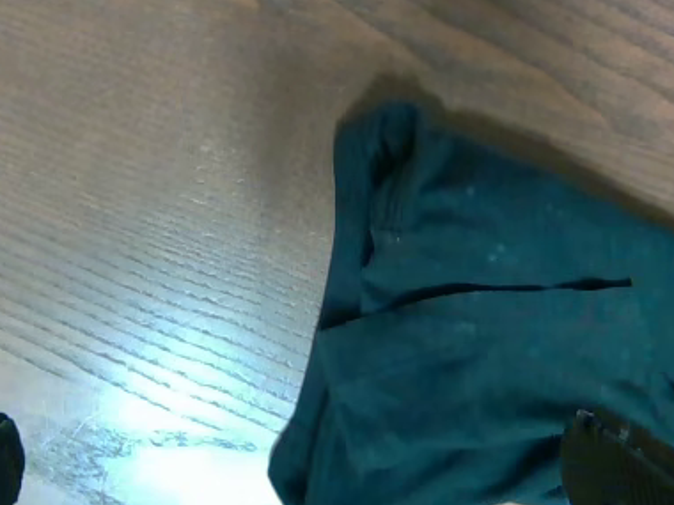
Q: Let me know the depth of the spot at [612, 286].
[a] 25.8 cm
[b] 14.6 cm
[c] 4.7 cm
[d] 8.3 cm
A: a
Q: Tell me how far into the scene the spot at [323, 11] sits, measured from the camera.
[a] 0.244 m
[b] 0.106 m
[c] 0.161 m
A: a
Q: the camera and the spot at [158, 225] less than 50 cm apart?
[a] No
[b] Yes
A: b
